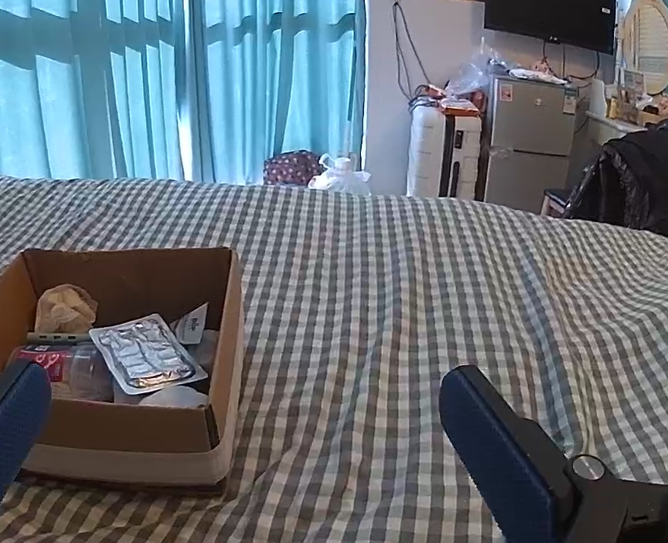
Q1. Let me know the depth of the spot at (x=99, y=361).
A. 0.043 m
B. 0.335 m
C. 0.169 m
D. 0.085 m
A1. B

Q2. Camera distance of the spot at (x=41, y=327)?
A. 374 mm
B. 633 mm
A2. A

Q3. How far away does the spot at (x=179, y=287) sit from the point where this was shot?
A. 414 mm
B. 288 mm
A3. A

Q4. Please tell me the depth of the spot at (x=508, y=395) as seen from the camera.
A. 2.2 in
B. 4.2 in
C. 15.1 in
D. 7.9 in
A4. C

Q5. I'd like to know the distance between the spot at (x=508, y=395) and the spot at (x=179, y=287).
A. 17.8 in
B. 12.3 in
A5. B

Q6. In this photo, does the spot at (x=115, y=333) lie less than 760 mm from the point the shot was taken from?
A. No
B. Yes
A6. B

